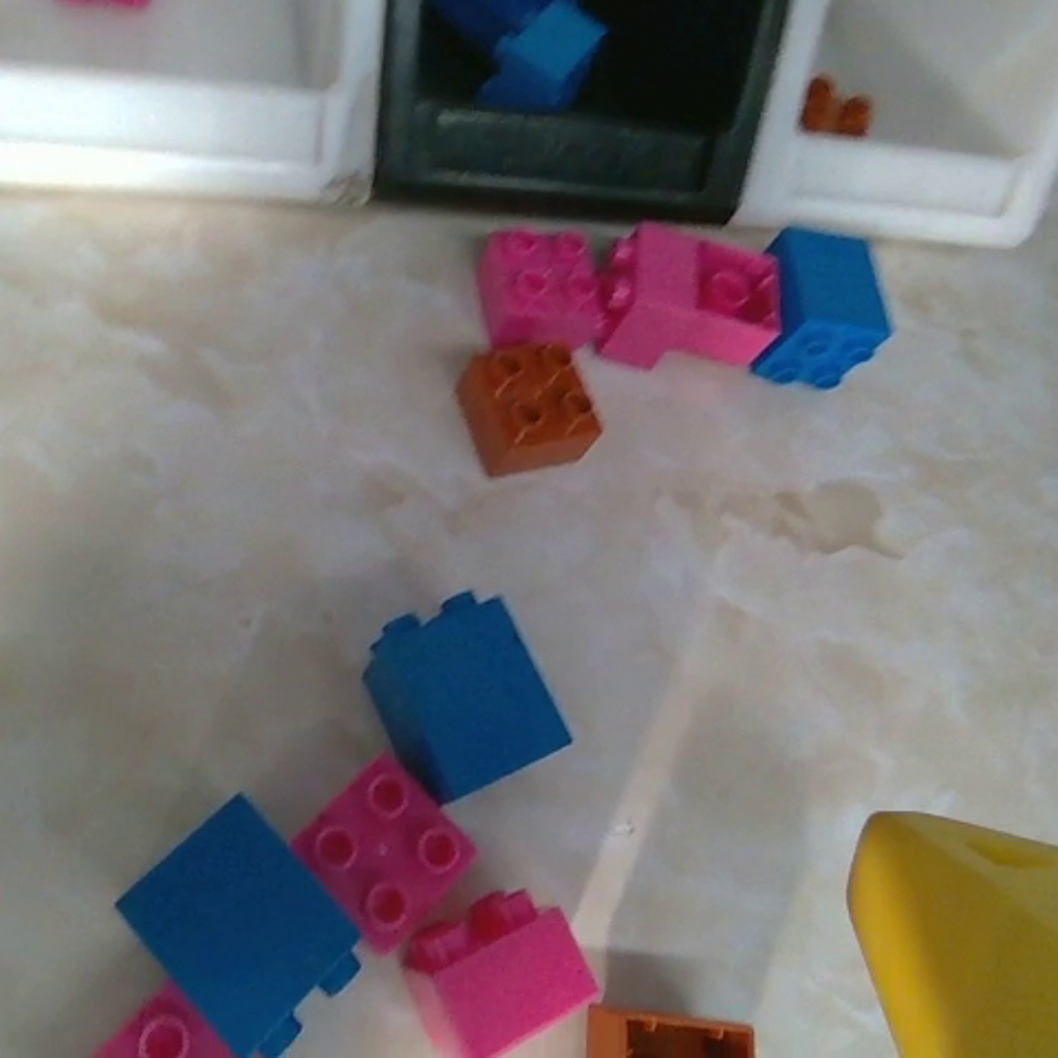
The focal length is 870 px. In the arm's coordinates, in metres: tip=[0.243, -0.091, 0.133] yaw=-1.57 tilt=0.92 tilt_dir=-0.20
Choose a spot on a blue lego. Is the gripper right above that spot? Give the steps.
Blue lego: at (234, 915)
Going straight down, the gripper lands at: (301, 890)
Offset right in the image ≈ -0.013 m
Offset up in the image ≈ -0.005 m
Image right, in the arm's axes = (cos(yaw), sin(yaw)) = (cos(-1.57), sin(-1.57)) = (0.001, -1.000)
Image up, in the arm's axes = (-sin(yaw), cos(yaw)) = (1.000, 0.001)
Move = offset right × image right + offset up × image up = -0.013 × (0.001, -1.000) + (-0.005) × (1.000, 0.001) = (-0.005, 0.013) m
Target = tip + move = (0.243, -0.091) + (-0.005, 0.013) = (0.238, -0.078) m
Length of the move = √((-0.005)² + 0.013²) = 0.014 m
Lined up (within 0.02 m)? 0.014 < 0.02, so yes
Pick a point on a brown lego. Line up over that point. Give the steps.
Brown lego: at (523, 397)
Going straight down, the gripper lands at: (301, 890)
Offset right in the image ≈ 0.055 m
Offset up in the image ≈ 0.130 m
Image right, in the arm's axes = (cos(yaw), sin(yaw)) = (cos(-1.57), sin(-1.57)) = (0.001, -1.000)
Image up, in the arm's axes = (-sin(yaw), cos(yaw)) = (1.000, 0.001)
Move = offset right × image right + offset up × image up = 0.055 × (0.001, -1.000) + 0.130 × (1.000, 0.001) = (0.130, -0.055) m
Target = tip + move = (0.243, -0.091) + (0.130, -0.055) = (0.373, -0.146) m
Length of the move = √(0.130² + (-0.055)²) = 0.141 m
Already lined up (within 0.02 m)? 0.141 ≥ 0.02, so no
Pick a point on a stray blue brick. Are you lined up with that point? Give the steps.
Stray blue brick: at (836, 325)
Going straight down, the gripper lands at: (301, 890)
Offset right in the image ≈ 0.155 m
Offset up in the image ≈ 0.166 m
Image right, in the arm's axes = (cos(yaw), sin(yaw)) = (cos(-1.57), sin(-1.57)) = (0.001, -1.000)
Image up, in the arm's axes = (-sin(yaw), cos(yaw)) = (1.000, 0.001)
Move = offset right × image right + offset up × image up = 0.155 × (0.001, -1.000) + 0.166 × (1.000, 0.001) = (0.166, -0.155) m
Target = tip + move = (0.243, -0.091) + (0.166, -0.155) = (0.409, -0.246) m
Length of the move = √(0.166² + (-0.155)²) = 0.227 m
Lined up (within 0.02 m)? 0.227 ≥ 0.02, so no
